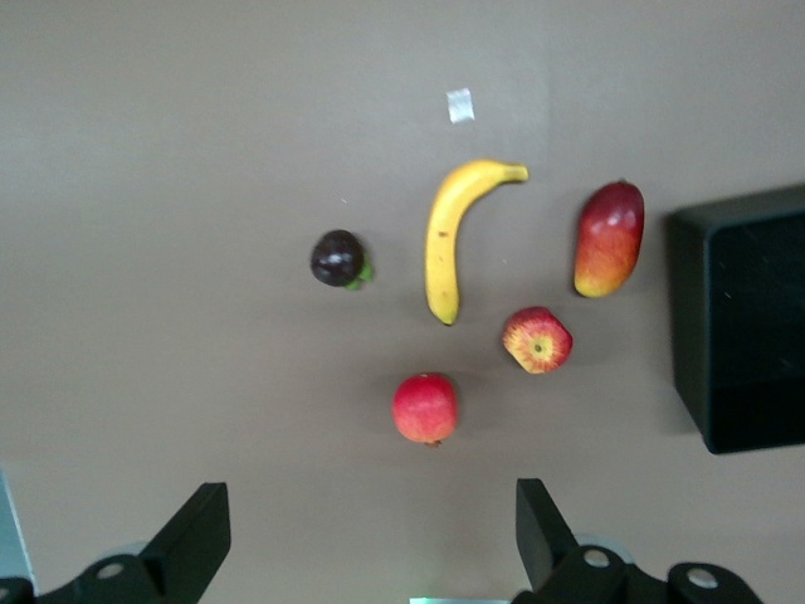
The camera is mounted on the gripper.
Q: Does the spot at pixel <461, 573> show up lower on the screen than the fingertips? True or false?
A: true
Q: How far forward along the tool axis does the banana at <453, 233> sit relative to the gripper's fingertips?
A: approx. 36.8 centimeters
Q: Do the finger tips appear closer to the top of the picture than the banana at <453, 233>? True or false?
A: false
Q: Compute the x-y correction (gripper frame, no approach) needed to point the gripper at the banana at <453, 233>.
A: 6.0 centimeters to the right, then 10.9 centimeters up
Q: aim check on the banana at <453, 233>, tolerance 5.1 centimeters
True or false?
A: false
